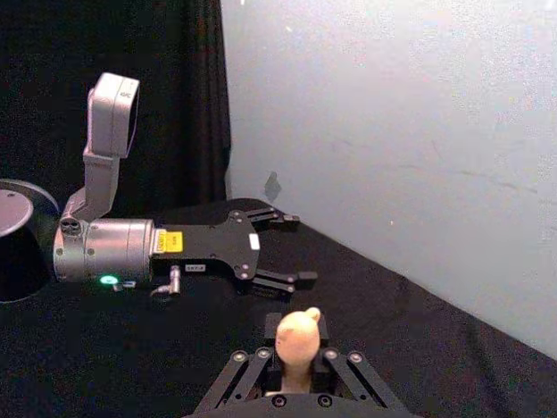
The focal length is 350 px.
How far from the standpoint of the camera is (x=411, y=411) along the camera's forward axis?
32.0cm

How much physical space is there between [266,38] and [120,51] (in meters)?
0.336

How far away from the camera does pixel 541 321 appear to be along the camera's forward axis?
0.397 metres

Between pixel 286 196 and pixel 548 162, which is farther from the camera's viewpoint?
pixel 286 196

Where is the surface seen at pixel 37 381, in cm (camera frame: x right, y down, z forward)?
(-23.2, 16.7, 33.4)

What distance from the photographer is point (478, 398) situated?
1.088 ft

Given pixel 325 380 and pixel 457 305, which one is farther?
pixel 457 305

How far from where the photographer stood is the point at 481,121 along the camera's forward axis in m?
0.412

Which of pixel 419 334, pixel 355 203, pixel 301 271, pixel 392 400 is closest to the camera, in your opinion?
pixel 392 400

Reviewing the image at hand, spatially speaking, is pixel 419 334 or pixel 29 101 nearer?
pixel 419 334

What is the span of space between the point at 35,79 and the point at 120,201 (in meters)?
0.312

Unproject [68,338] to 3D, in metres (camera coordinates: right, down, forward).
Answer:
(-0.237, 0.147, 0.392)

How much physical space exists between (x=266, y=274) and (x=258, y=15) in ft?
2.070

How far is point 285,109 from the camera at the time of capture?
2.372 ft

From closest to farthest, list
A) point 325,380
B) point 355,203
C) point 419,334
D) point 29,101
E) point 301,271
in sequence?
point 325,380
point 419,334
point 301,271
point 355,203
point 29,101

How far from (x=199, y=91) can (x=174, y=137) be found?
134 millimetres

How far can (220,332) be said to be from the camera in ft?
1.367

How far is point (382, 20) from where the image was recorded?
1.630ft

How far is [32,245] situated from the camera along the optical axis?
278mm

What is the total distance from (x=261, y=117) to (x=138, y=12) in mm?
360

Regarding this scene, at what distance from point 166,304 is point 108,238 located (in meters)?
0.195

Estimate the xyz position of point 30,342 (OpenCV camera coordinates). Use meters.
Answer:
(-0.273, 0.147, 0.382)

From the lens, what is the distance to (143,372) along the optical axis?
35.4cm
